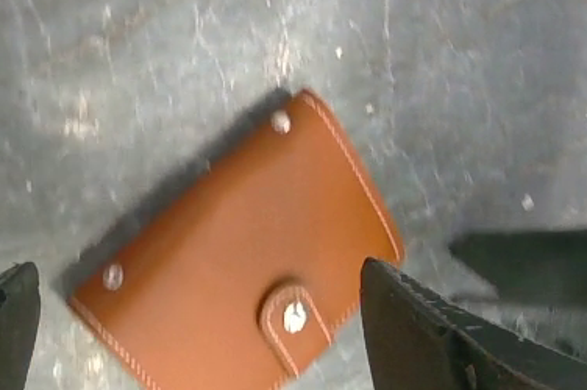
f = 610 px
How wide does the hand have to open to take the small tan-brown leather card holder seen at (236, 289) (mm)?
101 millimetres
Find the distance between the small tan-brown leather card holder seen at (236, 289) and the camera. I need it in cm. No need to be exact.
20 centimetres
